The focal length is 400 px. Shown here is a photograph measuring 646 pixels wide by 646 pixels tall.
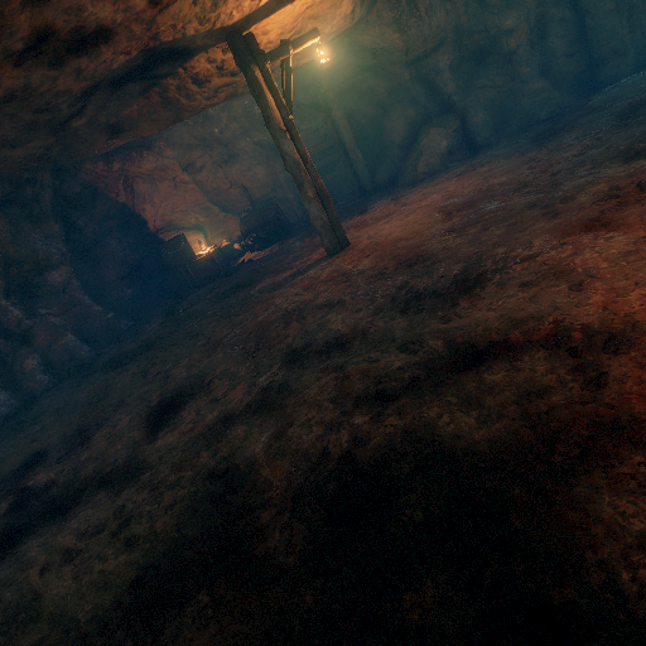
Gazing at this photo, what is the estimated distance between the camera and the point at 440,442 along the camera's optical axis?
296 centimetres

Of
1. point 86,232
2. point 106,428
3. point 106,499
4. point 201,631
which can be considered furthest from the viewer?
point 86,232

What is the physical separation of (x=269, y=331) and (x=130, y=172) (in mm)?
11191

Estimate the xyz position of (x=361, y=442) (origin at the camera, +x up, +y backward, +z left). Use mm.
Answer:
(-910, -3222, -283)

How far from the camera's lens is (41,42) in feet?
14.9

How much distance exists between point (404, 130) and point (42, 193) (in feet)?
37.0

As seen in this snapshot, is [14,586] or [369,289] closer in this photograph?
[14,586]

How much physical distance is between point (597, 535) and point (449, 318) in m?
2.51

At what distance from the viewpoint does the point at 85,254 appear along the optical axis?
1353 centimetres

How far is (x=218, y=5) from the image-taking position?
6114 millimetres

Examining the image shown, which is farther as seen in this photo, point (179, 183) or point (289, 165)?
point (179, 183)

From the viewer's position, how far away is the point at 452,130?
11641mm

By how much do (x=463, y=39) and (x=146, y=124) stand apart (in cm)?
954

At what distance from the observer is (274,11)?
7.65 metres

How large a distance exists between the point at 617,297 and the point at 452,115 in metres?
10.8

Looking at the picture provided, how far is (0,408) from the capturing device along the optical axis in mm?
8708

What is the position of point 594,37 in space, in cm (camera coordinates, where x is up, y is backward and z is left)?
(826, -1159, -778)

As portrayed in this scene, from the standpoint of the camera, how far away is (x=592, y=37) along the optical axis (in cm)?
1163

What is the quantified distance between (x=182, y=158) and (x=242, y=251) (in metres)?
4.37

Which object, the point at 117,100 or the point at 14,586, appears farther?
the point at 117,100

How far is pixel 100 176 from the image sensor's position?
12.7 meters

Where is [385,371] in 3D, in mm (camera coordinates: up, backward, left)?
(-449, -3938, -579)

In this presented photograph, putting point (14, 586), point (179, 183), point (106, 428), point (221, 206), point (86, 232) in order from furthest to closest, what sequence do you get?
point (221, 206), point (179, 183), point (86, 232), point (106, 428), point (14, 586)
